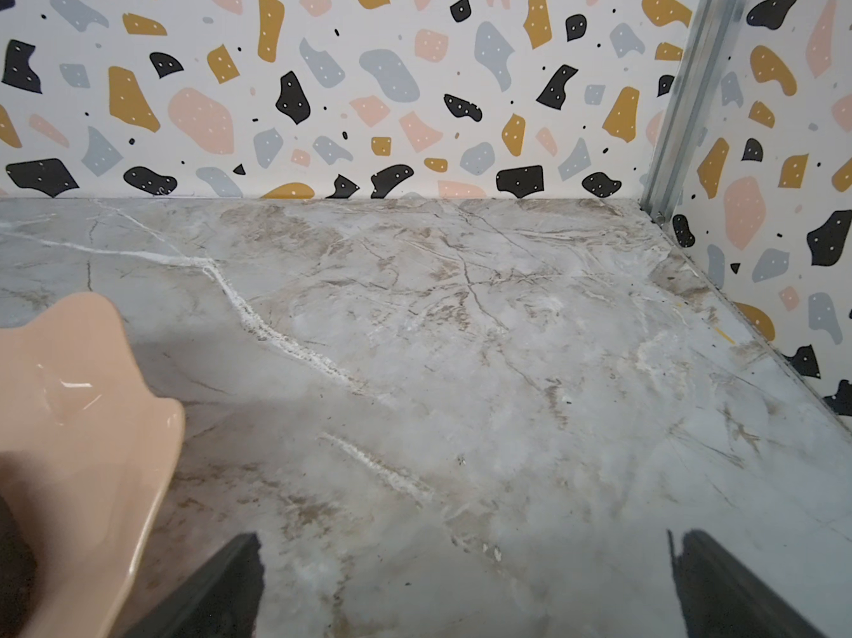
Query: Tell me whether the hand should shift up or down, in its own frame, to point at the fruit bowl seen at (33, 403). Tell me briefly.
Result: Move down.
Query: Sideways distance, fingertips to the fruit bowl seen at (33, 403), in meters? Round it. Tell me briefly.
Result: 0.20 m to the left, more or less.
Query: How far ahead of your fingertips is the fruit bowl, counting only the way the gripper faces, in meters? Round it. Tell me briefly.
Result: 0.09 m more.
